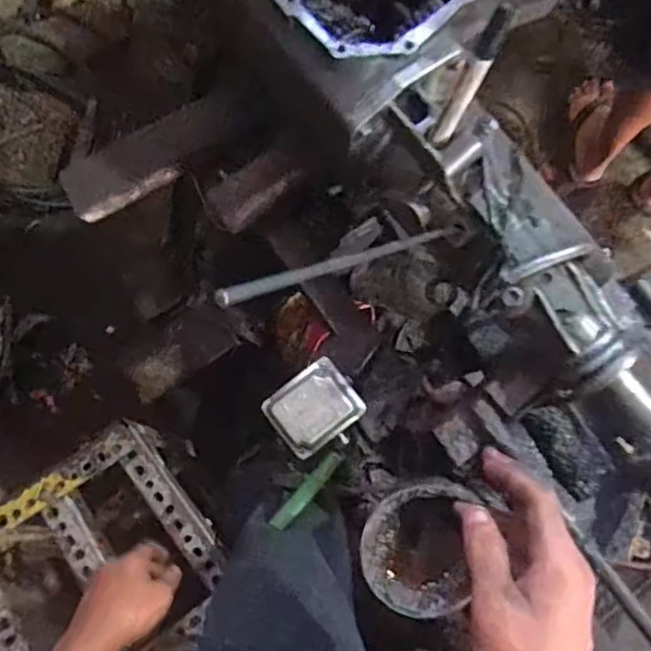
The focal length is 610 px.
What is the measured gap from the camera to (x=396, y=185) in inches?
24.14

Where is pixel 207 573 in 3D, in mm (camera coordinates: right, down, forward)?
(-130, 274, 671)

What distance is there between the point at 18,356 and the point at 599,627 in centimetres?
111.4

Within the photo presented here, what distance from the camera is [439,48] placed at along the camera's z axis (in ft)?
1.758

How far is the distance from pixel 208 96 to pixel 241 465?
0.657 meters

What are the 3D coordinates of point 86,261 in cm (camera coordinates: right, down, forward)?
(-49.4, -13.2, 125.3)

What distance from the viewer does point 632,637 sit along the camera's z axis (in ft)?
2.047

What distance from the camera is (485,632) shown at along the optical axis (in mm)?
325

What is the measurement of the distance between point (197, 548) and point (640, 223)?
1.229 metres

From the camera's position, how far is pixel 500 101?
1420 mm

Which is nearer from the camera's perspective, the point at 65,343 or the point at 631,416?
the point at 631,416

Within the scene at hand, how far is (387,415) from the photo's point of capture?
2.159 ft

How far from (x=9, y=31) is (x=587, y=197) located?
139.3 centimetres

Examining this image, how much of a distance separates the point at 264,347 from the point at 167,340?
0.190m

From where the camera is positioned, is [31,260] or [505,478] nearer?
[505,478]

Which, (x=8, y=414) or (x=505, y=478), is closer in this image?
(x=505, y=478)

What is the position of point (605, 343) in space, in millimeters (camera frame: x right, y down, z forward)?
(241, 15, 519)

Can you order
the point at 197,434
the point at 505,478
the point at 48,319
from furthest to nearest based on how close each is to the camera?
the point at 48,319
the point at 197,434
the point at 505,478

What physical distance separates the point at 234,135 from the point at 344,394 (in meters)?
0.333

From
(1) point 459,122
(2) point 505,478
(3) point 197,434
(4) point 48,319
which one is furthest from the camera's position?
(4) point 48,319

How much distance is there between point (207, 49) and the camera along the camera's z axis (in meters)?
0.674

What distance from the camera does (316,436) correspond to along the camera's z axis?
0.617 meters

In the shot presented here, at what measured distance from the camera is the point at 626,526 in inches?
40.79
